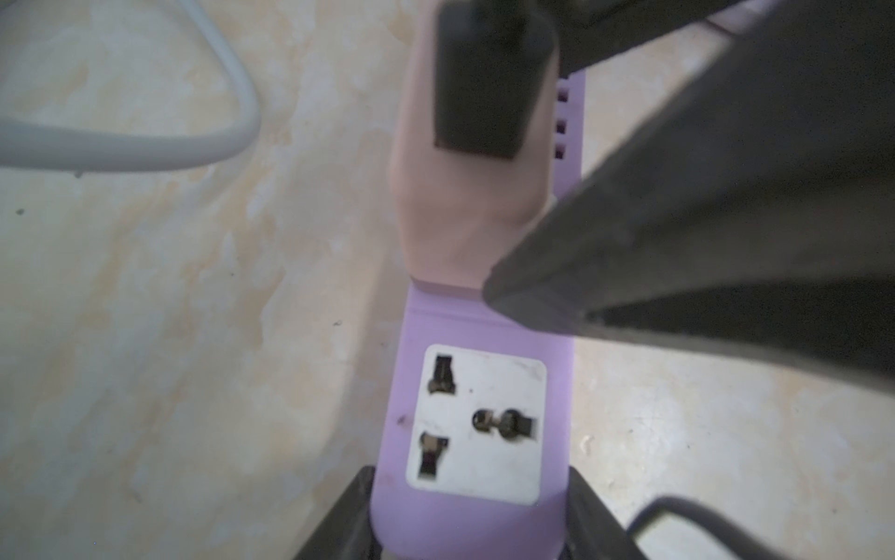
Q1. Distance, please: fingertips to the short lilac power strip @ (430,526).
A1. around 1.1 in

